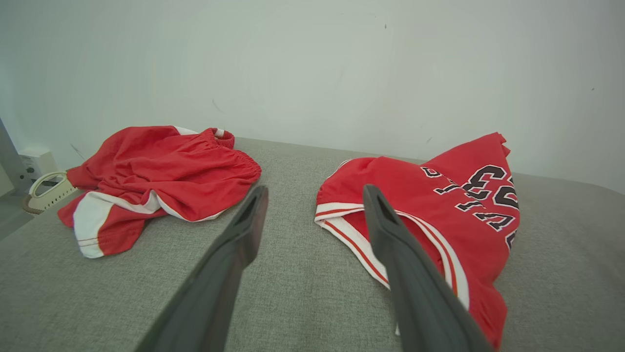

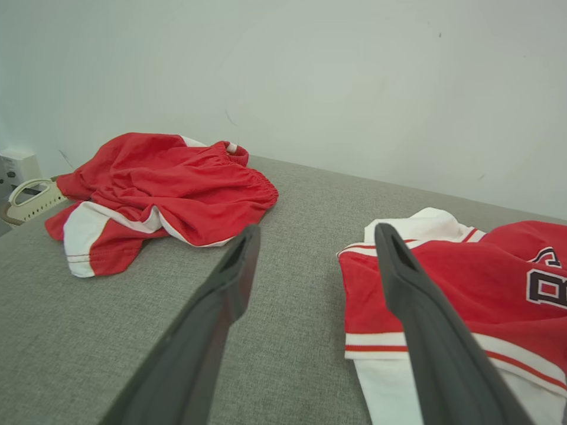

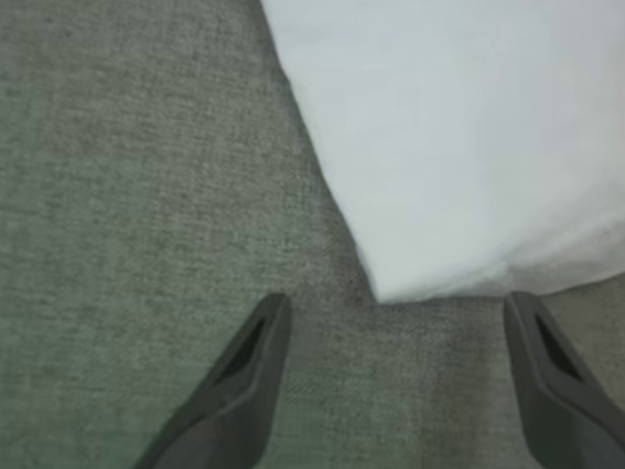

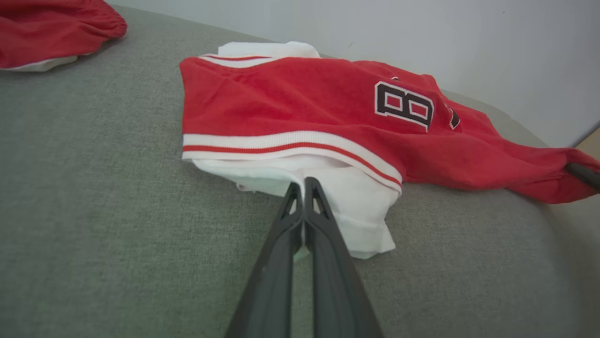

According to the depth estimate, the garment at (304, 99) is 6.3 inches from the camera.
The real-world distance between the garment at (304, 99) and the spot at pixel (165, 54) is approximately 6.2 inches.
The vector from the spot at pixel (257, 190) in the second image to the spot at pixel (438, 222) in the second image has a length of 7.2 inches.
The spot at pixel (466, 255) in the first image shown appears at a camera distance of 7.6 inches.
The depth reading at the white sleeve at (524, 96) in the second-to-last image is 4.3 inches.
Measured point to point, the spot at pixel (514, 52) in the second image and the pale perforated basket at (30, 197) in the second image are 41.9 inches apart.
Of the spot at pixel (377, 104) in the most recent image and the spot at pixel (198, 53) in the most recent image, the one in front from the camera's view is the spot at pixel (377, 104) in the most recent image.
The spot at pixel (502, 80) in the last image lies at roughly 28.1 inches from the camera.
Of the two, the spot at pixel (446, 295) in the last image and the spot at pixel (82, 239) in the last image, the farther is the spot at pixel (446, 295) in the last image.
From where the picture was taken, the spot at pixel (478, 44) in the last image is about 24.5 inches away.
